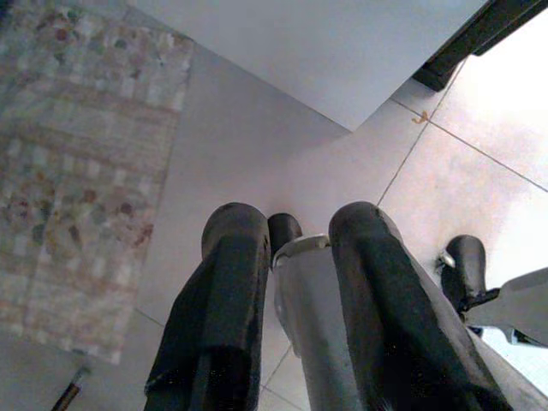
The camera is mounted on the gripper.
The floor tiles @ column 282, row 163 have a depth from the camera of 61.9cm.
The estimated depth of the spot at column 172, row 108 from the camera is 62.5cm.
The camera's distance to the patterned rug @ column 77, row 155 comes out to 63.1cm.
From the floor tiles @ column 282, row 163 to the patterned rug @ column 77, row 155 it is 37.4cm.
The spot at column 5, row 193 appears at a camera distance of 63.5cm.
From the look of it, the spot at column 389, row 249 is 7.1cm from the camera.
